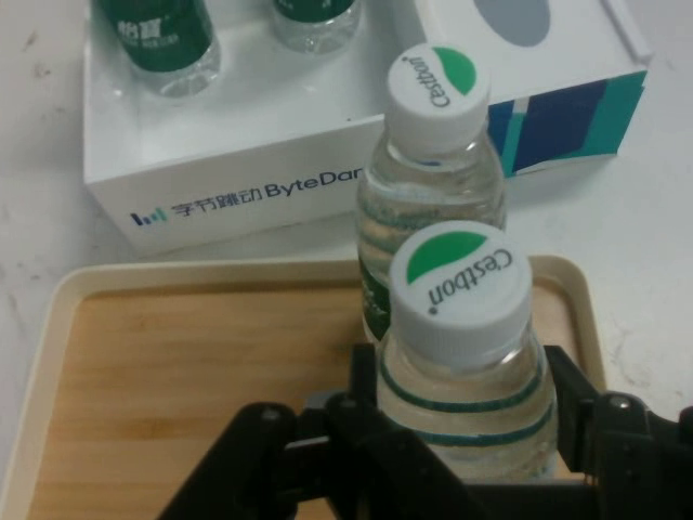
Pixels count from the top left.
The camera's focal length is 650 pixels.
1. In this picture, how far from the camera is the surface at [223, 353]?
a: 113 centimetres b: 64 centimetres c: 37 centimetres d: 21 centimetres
c
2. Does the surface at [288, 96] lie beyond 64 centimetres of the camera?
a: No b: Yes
a
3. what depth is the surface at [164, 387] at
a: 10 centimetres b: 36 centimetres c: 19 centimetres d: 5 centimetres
b
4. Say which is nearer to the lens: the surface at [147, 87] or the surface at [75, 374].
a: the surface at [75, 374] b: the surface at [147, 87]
a
